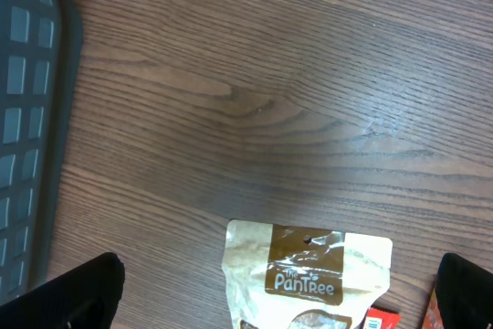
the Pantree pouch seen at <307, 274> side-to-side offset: right 3.0 centimetres
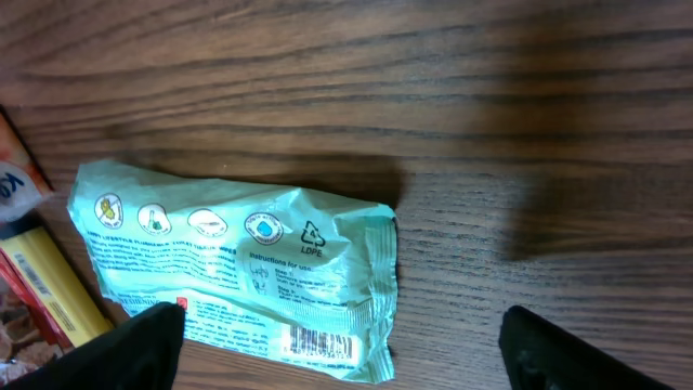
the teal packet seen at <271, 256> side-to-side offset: left 2.4 centimetres
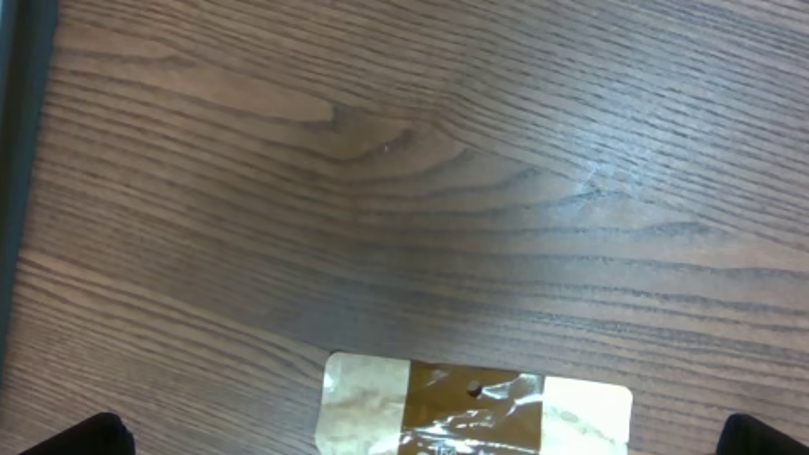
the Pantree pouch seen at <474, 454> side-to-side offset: right 3.0 centimetres
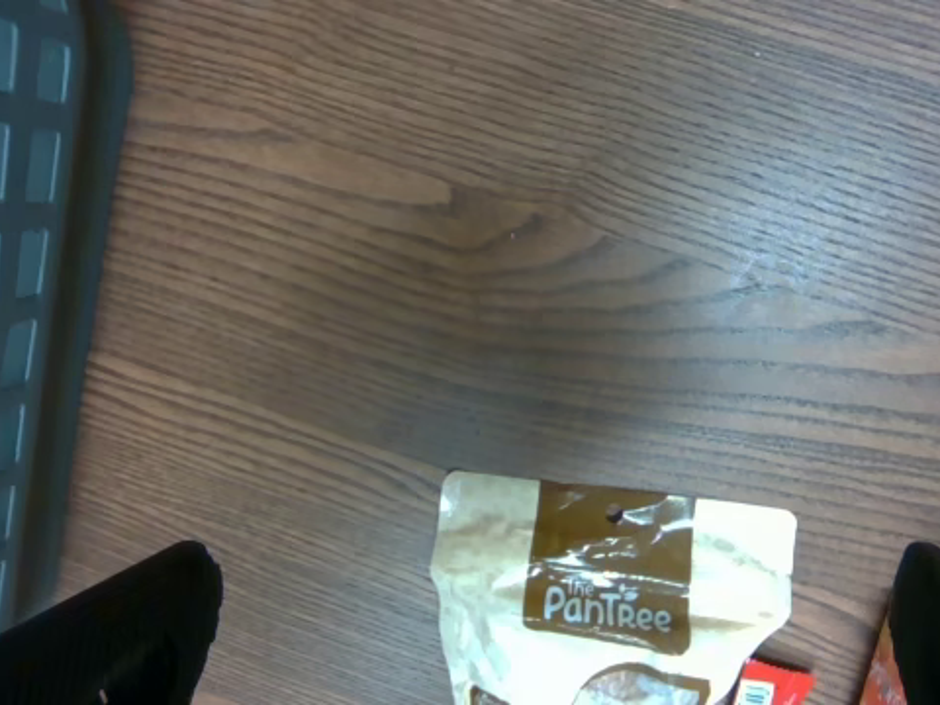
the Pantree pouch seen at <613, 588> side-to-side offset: right 3.0 centimetres
